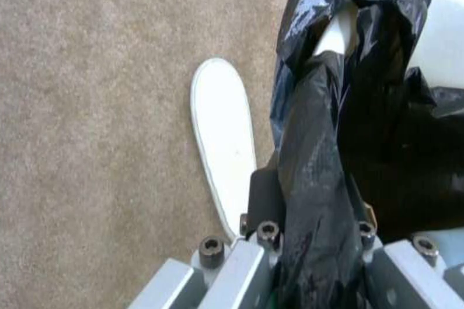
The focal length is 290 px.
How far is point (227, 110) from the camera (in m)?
0.504
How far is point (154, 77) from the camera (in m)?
0.490
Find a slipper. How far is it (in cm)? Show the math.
Pixel: (224, 137)
Edge pixels: (199, 152), (253, 144)
Apparent size = sqrt((253 - 199)^2 + (152 - 144)^2) = 55 px
Real size: about 9.6 cm
Distance = focal length * real size / apparent size = 290 * 9.6 / 55 = 50.6 cm
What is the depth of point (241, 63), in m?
0.582
